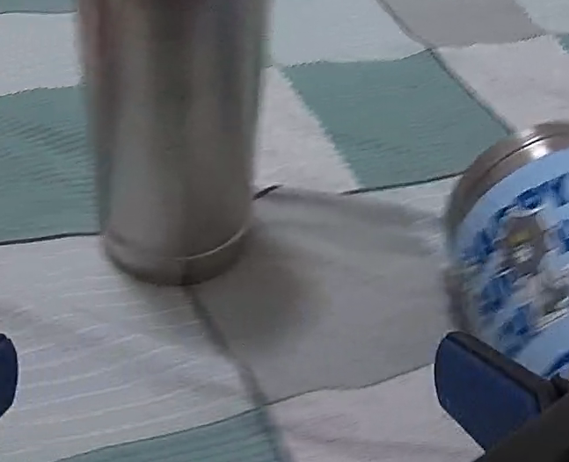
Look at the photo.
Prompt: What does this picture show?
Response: It shows a tall steel tumbler and a blue patterned metal container on a patchwork-style cloth, with dark gripper fingers at the edges.

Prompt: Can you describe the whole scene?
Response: A plain silver tumbler stands on a cloth with green, white and grey patches. To the right is a rounded metal container with a light blue patterned surface, partly cut off by the frame. Dark blue gripper fingers reach in from the lower left and lower right edges.

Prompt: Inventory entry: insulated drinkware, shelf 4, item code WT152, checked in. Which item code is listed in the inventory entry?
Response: Item code WT152

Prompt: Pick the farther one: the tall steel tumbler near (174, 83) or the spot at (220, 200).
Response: spot at (220, 200)

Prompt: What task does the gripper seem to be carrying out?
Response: It seems to be moving in to pick up or handle one of the metal containers on the cloth.

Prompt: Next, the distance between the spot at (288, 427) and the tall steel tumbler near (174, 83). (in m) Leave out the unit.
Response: 0.115

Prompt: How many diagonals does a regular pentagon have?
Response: A regular pentagon has five diagonals.

